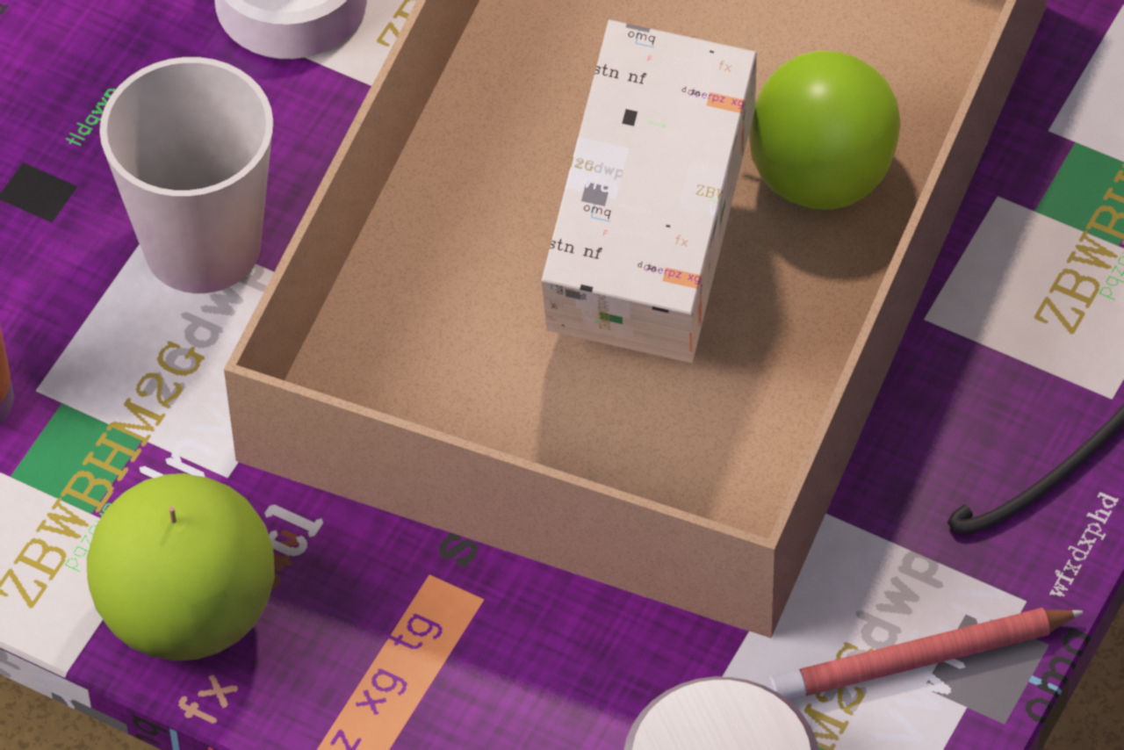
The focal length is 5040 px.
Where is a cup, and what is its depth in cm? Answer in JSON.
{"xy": [191, 169], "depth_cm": 235.6}
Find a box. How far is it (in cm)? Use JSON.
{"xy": [650, 191], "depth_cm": 224.5}
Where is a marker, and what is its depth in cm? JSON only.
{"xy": [919, 652], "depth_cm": 221.8}
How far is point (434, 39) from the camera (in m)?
2.38
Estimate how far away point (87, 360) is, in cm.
232.6
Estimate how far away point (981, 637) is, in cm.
222.2
